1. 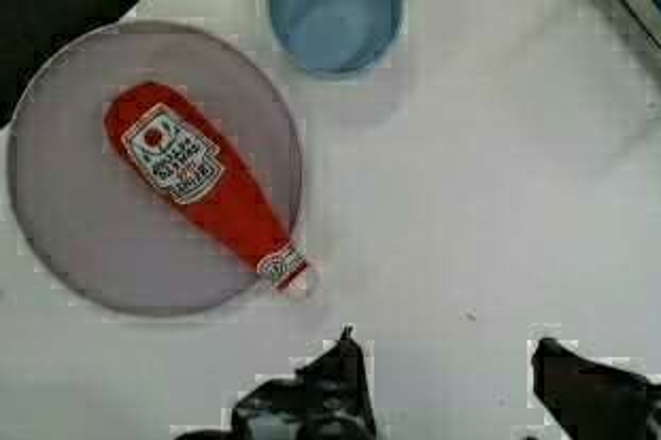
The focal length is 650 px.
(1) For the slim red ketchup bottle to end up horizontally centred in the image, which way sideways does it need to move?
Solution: Right.
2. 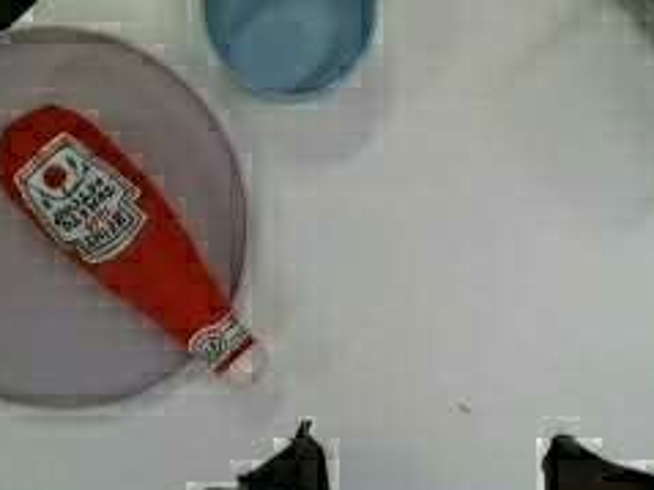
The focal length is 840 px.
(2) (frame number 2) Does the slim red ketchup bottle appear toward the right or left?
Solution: Left.
